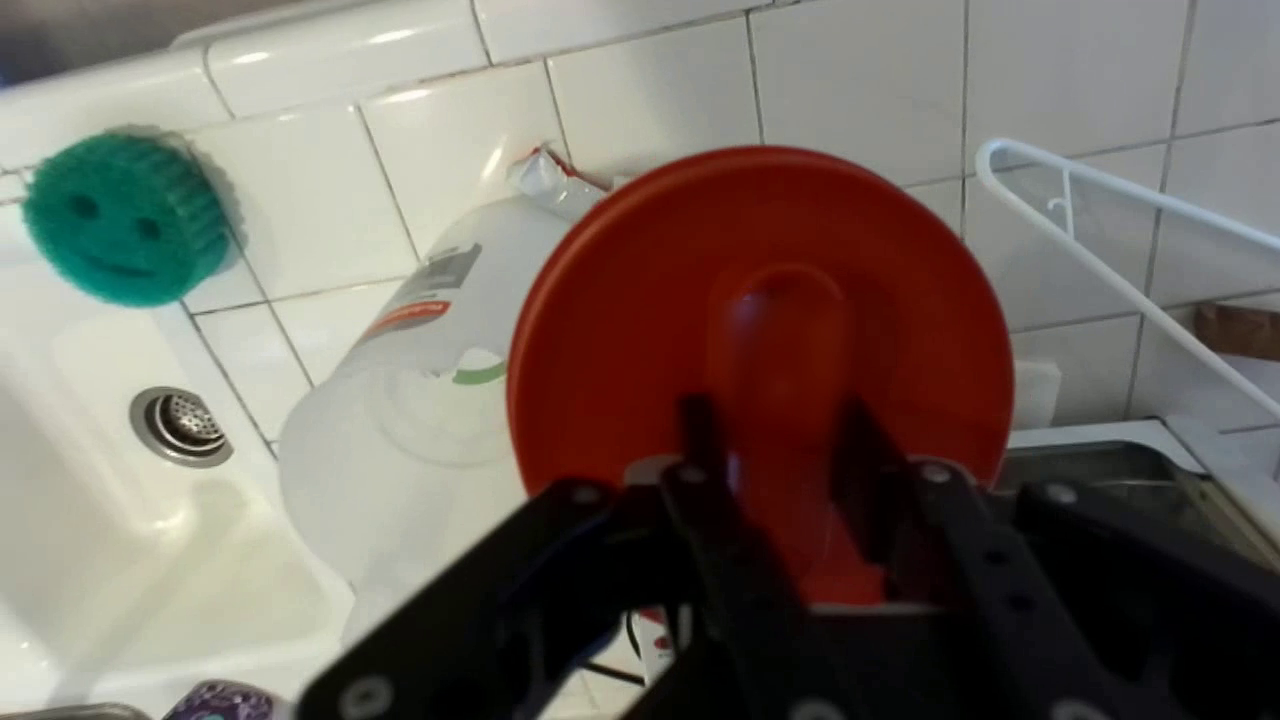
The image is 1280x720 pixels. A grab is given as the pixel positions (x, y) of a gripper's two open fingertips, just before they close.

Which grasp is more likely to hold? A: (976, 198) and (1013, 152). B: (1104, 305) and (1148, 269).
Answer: B

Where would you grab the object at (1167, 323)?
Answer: [[1076, 279], [1114, 245]]

